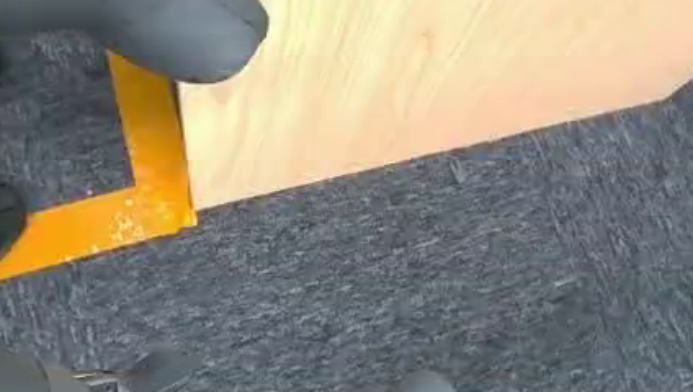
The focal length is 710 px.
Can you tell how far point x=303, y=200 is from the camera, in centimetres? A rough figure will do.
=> 78 centimetres.
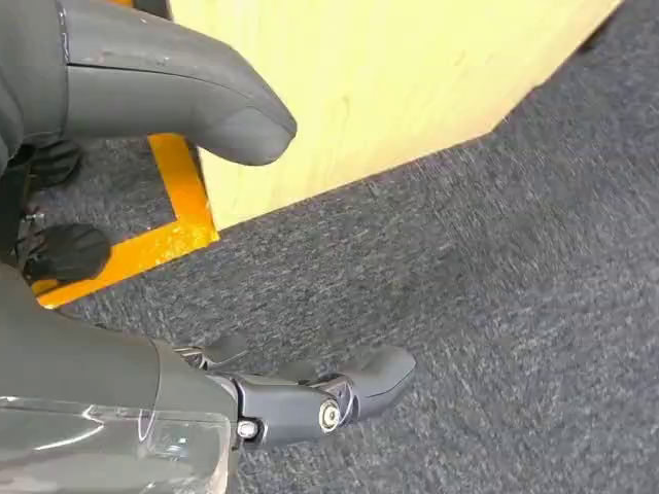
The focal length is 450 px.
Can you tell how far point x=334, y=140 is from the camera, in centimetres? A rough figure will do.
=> 64 centimetres.
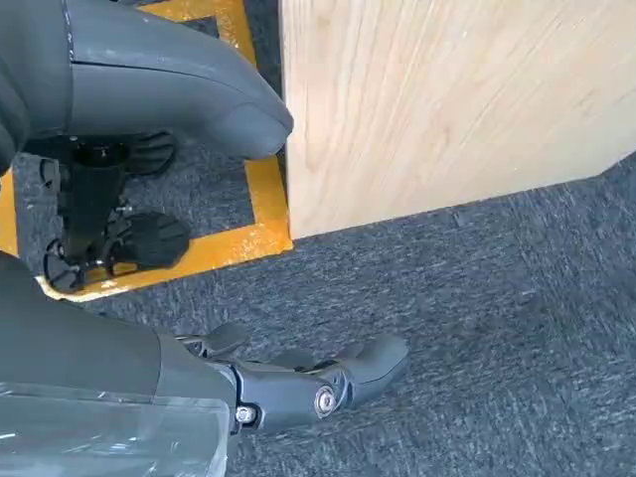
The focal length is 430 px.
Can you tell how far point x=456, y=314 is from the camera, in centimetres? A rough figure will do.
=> 73 centimetres.
